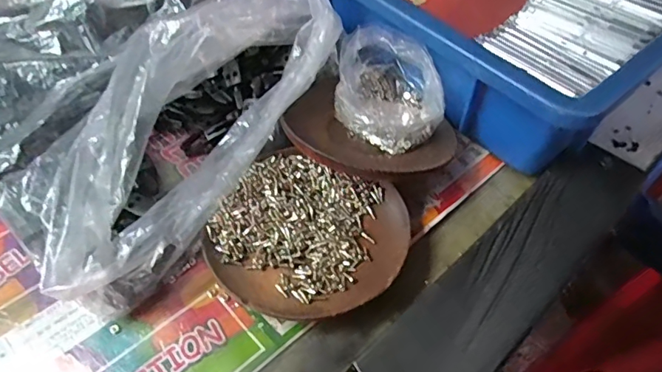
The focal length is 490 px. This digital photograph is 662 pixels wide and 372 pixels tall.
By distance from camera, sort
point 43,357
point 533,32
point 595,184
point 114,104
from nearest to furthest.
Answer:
point 43,357
point 114,104
point 595,184
point 533,32

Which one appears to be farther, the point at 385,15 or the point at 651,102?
the point at 651,102

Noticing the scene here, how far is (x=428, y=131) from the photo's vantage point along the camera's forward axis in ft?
1.087

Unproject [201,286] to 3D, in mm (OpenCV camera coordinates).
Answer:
(-72, 56, 275)

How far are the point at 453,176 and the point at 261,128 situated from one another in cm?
13.0

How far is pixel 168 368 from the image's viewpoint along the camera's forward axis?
0.808 ft

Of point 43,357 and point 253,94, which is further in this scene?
point 253,94

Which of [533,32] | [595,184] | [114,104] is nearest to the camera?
[114,104]

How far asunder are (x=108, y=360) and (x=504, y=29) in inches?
13.65

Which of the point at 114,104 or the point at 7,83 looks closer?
the point at 114,104

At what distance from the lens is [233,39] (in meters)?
0.340

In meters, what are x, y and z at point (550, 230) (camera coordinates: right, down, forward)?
(0.131, 0.027, 0.295)

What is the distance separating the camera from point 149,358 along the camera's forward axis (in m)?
0.250

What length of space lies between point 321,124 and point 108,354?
182 mm

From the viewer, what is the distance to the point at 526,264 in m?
0.281

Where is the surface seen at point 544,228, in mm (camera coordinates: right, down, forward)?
(128, 25, 295)

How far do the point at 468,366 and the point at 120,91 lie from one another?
24.5 cm

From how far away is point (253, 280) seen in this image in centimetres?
26.6

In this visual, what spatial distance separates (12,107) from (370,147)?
0.239 m

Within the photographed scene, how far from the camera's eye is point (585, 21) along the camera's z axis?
14.51 inches

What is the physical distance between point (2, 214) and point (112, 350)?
112mm

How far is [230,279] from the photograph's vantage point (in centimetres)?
26.4

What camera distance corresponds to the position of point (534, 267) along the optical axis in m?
0.281
